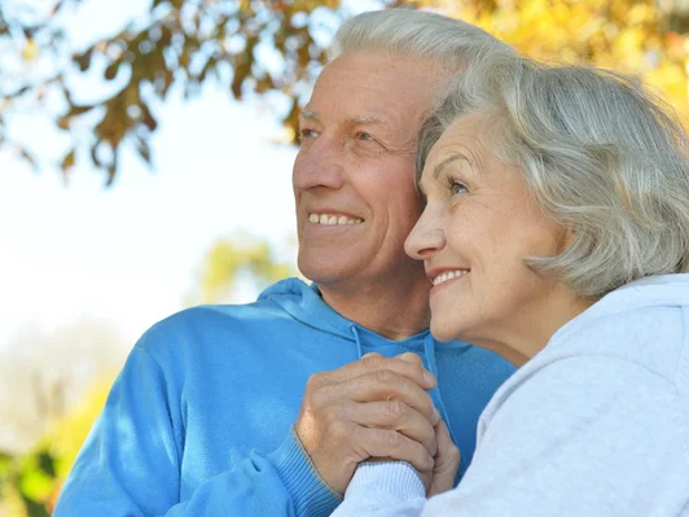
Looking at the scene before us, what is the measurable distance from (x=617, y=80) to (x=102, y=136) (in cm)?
293

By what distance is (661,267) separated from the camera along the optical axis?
213cm

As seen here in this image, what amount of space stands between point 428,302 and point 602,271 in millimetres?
970

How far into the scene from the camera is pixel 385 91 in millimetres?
2940

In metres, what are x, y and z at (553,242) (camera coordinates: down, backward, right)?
(-0.03, -2.20, 0.41)

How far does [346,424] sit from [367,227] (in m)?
0.71

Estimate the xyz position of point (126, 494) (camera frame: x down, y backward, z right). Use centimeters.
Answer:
(52, -246, -48)

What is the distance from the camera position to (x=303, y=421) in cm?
239

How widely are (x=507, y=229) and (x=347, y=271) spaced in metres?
0.72

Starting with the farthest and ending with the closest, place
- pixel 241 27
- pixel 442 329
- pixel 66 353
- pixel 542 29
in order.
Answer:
pixel 66 353 > pixel 542 29 > pixel 241 27 > pixel 442 329

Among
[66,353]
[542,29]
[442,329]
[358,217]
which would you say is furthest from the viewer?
[66,353]

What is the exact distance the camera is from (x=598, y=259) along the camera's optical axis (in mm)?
2110

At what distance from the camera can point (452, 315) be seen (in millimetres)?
2274

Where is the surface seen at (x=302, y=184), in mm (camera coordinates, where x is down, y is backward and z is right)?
(-192, -2908, -109)

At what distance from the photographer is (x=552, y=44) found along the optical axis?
8023mm

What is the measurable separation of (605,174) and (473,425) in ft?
3.03

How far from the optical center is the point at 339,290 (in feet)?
9.61

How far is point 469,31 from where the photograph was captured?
3.05 m

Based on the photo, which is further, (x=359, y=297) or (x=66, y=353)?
(x=66, y=353)

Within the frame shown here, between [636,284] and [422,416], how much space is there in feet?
1.84

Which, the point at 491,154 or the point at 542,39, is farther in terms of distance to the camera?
the point at 542,39

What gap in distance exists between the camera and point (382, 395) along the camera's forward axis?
237cm

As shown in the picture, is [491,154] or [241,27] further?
[241,27]
